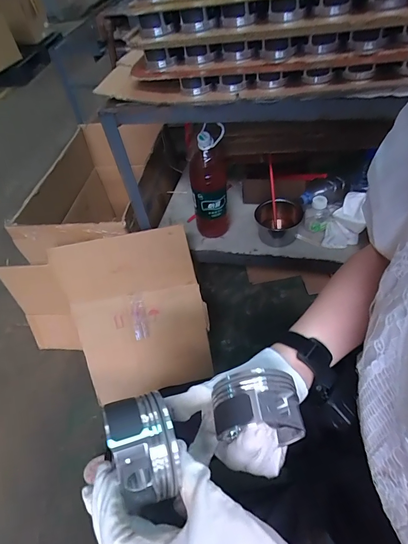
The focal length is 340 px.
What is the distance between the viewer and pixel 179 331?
3.562ft

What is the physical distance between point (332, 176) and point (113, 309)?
2.543 ft

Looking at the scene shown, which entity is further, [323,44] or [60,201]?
[60,201]

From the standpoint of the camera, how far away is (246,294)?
52.95 inches

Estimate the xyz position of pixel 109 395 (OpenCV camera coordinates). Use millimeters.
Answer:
(-296, 385, 1061)

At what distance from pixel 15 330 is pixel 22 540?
767 mm

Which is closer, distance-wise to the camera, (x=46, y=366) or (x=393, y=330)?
(x=393, y=330)

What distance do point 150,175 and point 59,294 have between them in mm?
510

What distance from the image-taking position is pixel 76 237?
0.950 metres

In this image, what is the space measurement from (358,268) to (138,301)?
752 mm

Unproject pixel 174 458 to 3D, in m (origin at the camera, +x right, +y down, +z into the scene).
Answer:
(-0.022, 0.135, 0.246)

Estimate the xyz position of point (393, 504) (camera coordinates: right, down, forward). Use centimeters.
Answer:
(16.9, 20.6, 30.1)

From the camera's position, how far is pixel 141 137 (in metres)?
1.336

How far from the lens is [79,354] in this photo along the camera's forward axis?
1.286 metres

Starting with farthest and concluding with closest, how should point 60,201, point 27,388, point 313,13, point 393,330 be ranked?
point 60,201 > point 27,388 > point 313,13 > point 393,330

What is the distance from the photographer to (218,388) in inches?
11.54

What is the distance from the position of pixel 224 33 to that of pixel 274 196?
469mm

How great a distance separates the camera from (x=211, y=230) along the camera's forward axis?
1.052 metres

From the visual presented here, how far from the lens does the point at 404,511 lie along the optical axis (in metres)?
0.287

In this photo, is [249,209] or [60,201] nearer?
[249,209]

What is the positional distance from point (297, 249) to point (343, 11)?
1.847 ft

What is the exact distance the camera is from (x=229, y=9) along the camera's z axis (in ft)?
1.868

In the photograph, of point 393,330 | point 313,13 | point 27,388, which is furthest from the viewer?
point 27,388
